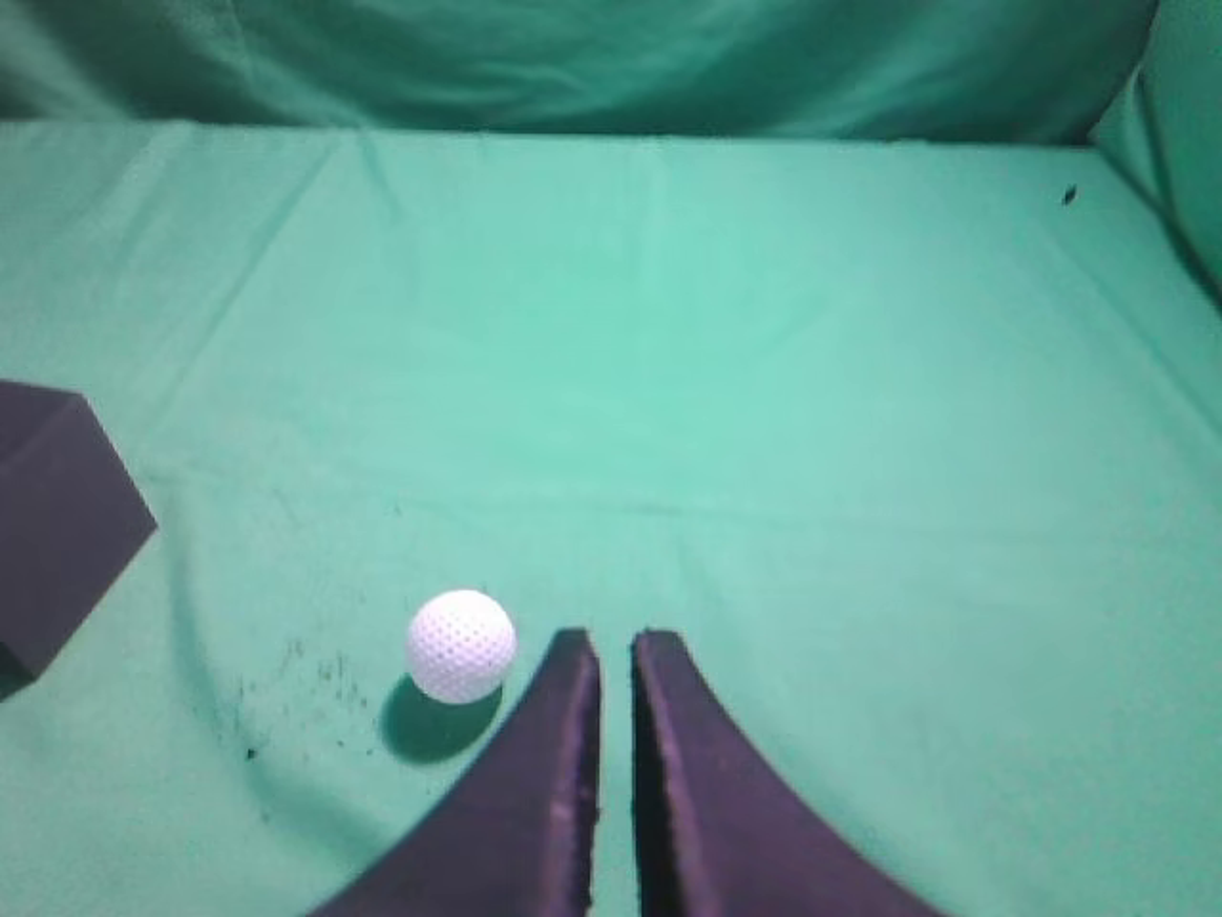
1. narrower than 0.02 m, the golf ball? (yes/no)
No
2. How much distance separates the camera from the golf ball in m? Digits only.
0.326
